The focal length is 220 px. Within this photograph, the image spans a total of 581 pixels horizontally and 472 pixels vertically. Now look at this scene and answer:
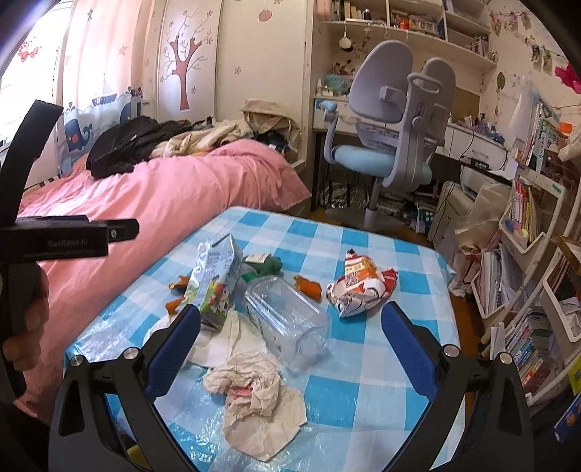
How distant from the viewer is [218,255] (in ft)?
0.938

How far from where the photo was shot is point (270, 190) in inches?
28.84

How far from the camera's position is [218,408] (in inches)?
6.67

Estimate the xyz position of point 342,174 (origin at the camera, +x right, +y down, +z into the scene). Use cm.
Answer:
(40.9, -54.3, 165.1)

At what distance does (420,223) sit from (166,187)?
1.474 meters

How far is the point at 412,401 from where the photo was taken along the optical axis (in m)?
0.171

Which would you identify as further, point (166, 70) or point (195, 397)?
point (166, 70)

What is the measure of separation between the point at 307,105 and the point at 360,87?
1.866ft

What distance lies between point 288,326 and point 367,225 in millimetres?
874

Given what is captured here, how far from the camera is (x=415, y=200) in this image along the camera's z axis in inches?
55.30

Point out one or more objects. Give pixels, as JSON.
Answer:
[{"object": "clear plastic bottle", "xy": [287, 320]}, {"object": "crumpled red snack wrapper", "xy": [360, 287]}]

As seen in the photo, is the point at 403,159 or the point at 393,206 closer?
the point at 403,159

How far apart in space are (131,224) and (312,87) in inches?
49.48

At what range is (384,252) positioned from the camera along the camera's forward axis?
41.1 cm

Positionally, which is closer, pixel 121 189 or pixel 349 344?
pixel 349 344

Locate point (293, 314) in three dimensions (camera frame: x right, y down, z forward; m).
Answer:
(0.003, 0.071, 0.218)

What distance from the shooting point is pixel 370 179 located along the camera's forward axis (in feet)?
5.412

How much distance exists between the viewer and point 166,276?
1.069ft
